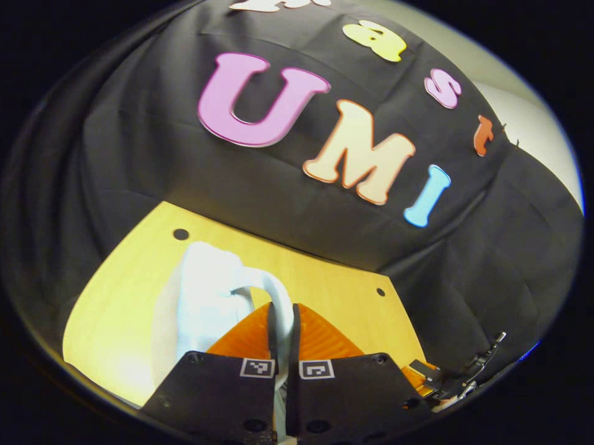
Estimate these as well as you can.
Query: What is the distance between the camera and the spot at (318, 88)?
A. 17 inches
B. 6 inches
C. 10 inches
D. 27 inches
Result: A. 17 inches
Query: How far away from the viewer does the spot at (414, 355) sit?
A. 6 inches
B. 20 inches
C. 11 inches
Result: B. 20 inches
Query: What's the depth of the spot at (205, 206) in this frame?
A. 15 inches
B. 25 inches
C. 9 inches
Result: B. 25 inches
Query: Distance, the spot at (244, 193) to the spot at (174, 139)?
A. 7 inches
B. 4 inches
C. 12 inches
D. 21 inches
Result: C. 12 inches
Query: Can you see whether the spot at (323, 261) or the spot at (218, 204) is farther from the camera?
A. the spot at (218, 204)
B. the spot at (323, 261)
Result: B. the spot at (323, 261)
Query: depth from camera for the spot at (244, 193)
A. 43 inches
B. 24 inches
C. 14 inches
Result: B. 24 inches
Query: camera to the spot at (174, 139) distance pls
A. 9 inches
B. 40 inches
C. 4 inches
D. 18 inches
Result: D. 18 inches
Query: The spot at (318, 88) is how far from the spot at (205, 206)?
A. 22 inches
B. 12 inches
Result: A. 22 inches
